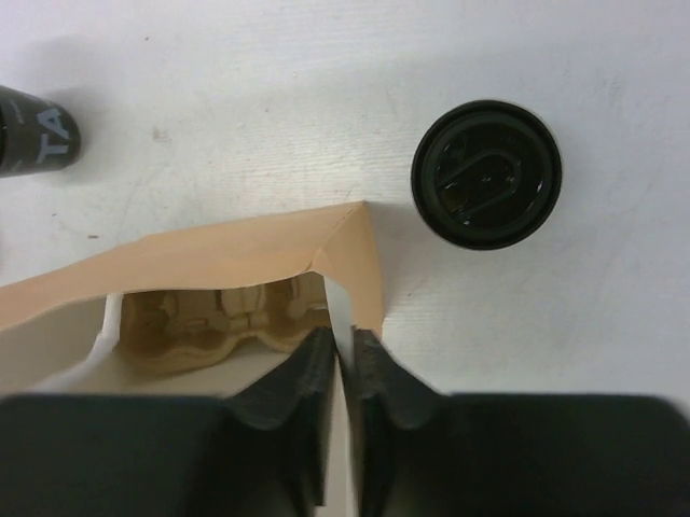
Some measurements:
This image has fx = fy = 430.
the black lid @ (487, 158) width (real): 8.6 centimetres
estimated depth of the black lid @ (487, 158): 24.6 centimetres
